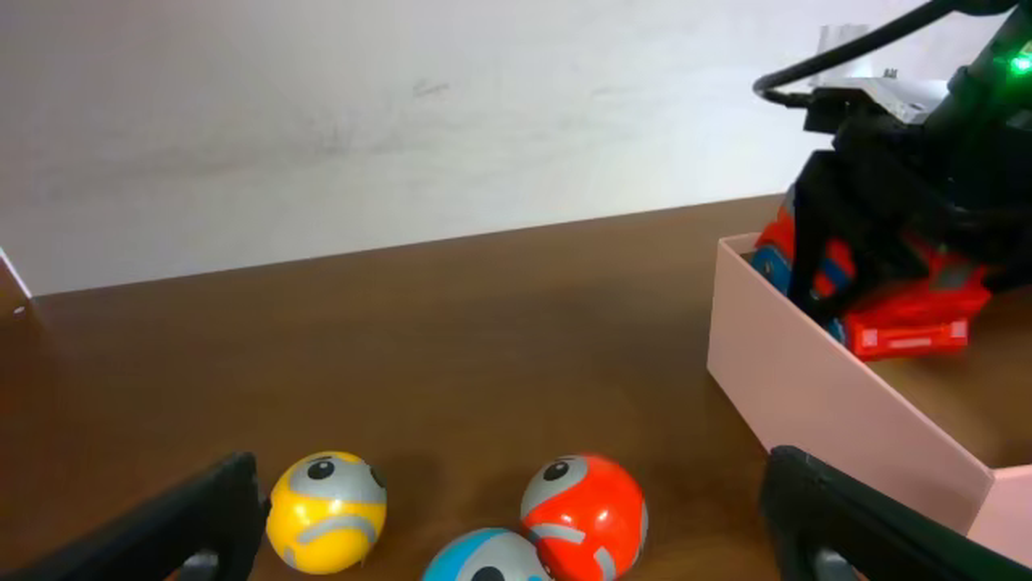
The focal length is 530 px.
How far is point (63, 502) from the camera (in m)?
0.334
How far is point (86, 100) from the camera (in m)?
0.528
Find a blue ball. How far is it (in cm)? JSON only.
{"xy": [489, 555], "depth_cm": 20.4}
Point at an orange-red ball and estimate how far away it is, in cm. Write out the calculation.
Position in the image: (582, 509)
Opposite edges: (521, 518), (647, 518)
Span in pixels = 647 - 521 = 126 px
Physical span ≈ 5.6 cm
Distance = focal length · physical span / span in pixels = 530 · 5.6 / 126 = 23.6 cm
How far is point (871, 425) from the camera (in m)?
0.211
